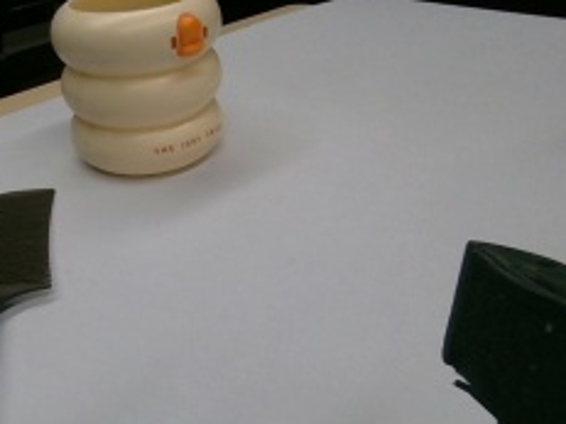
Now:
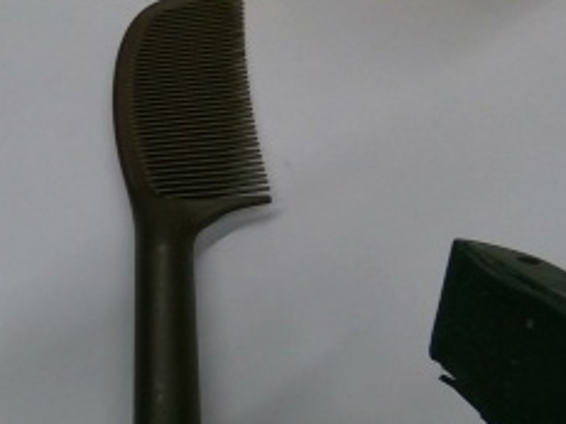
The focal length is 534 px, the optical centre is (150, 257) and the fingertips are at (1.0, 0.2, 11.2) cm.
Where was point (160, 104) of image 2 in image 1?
out of view
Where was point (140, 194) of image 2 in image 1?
out of view
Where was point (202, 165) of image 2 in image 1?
[11, 266]
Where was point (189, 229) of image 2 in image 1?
out of view
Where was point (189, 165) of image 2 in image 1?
[3, 266]
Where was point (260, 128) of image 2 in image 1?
[52, 255]
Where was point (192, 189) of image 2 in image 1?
[2, 278]
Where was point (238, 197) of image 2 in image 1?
[33, 283]
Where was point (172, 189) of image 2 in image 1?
out of view
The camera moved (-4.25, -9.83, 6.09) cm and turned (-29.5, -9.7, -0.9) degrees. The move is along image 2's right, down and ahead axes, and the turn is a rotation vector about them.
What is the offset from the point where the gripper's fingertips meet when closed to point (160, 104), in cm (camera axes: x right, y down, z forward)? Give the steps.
Match in image 1: out of view, so can't triangulate
Estimated depth ≈ 19.7 cm
Right of the camera = (x - centre x) * depth / focal length = (160 - 150) * 19.7 / 534 = 0.4 cm
Down from the camera = (y - centre y) * depth / focal length = (104 - 257) * 19.7 / 534 = -5.6 cm
From the fingertips = (right, down, depth) - fingertips = (0.4, -5.6, 19.7) - (1.0, 0.2, 11.2) = (-0.6, -5.8, 8.5) cm
Between the fingers? no
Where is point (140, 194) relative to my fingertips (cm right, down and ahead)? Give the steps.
Match in image 1: out of view, so can't triangulate
Estimated depth ≈ 17.8 cm
Right of the camera = (x - centre x) * depth / focal length = (140 - 150) * 17.8 / 534 = -0.3 cm
Down from the camera = (y - centre y) * depth / focal length = (194 - 257) * 17.8 / 534 = -2.1 cm
From the fingertips = (right, down, depth) - fingertips = (-0.3, -2.1, 17.8) - (1.0, 0.2, 11.2) = (-1.3, -2.3, 6.6) cm
Between the fingers? no
